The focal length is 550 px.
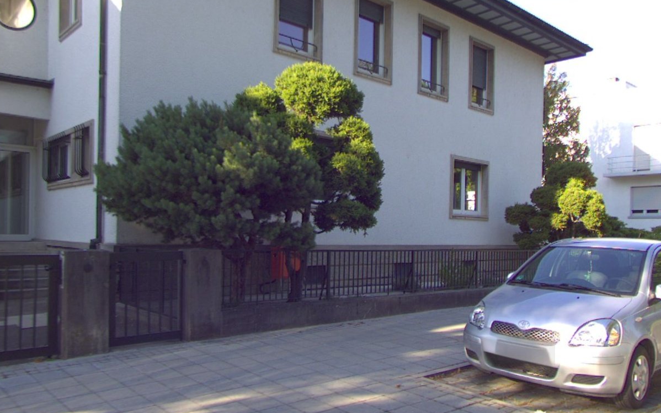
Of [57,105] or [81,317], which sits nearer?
[81,317]

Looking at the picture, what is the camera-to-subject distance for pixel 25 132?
13170mm

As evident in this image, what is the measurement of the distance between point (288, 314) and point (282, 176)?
1.88 meters

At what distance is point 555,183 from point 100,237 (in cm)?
1254

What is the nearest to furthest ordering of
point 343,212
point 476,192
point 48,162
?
point 343,212 < point 48,162 < point 476,192

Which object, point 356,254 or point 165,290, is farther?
point 356,254

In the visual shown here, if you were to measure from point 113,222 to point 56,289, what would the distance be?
357 centimetres

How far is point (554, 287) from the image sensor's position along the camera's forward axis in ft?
18.8

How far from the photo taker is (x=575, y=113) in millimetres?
27861

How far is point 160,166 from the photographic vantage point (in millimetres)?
6721

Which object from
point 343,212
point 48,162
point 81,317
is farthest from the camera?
point 48,162

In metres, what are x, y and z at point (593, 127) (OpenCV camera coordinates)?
(15.46, -4.43, 33.57)

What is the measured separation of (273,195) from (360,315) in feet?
7.63

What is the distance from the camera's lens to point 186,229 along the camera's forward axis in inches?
270

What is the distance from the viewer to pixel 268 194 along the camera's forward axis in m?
8.06

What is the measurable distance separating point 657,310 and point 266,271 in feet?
23.7

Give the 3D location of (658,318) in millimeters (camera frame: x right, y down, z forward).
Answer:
(3043, 1012, 5256)

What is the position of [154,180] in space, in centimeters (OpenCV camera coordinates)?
(-226, -32, 691)

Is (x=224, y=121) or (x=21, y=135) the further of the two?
(x=21, y=135)

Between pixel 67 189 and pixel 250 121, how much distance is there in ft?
18.2

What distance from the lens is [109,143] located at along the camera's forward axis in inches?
371

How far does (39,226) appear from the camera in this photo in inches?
491

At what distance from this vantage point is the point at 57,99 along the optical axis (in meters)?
11.6
